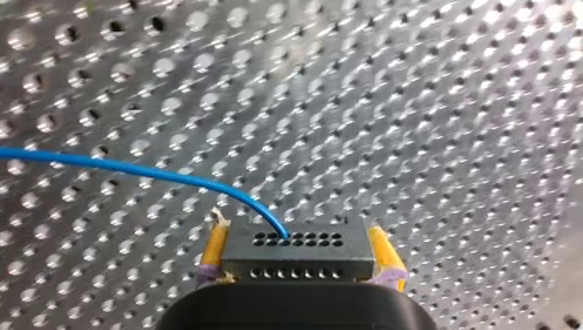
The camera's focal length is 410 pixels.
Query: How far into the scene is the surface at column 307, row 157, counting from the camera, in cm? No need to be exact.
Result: 25 cm.
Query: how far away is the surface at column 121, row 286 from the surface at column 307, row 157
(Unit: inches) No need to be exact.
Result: 6 in.
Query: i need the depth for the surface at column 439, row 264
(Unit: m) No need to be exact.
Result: 0.32 m.
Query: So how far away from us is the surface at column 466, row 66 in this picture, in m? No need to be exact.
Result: 0.25 m.
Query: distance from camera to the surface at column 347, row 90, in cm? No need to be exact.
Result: 24 cm.
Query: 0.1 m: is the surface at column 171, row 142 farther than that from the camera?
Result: Yes.
